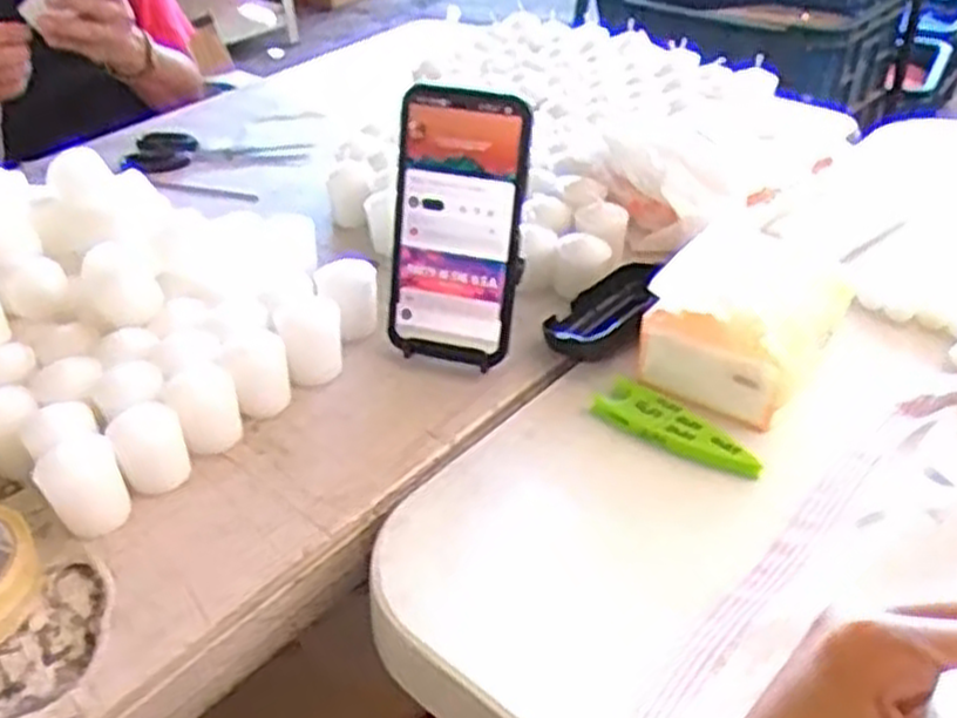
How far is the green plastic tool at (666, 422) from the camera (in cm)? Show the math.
Edge pixels: (598, 393), (762, 470)
Real span parallel to the image plane ≈ 10.6 cm
Span in pixels = √((762 - 598)² + (470 - 393)²) = 181 px
Focal length ≈ 910 px
Depth = focal length · real span / span in pixels = 910 · 10.6 / 181 = 53.3 cm
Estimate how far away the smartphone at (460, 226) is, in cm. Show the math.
Edge pixels: (469, 88), (449, 360)
Real span parallel to the image plane ≈ 16.6 cm
Span in pixels = √((469 - 449)² + (360 - 88)²) = 273 px
Depth = focal length · real span / span in pixels = 910 · 16.6 / 273 = 55.3 cm
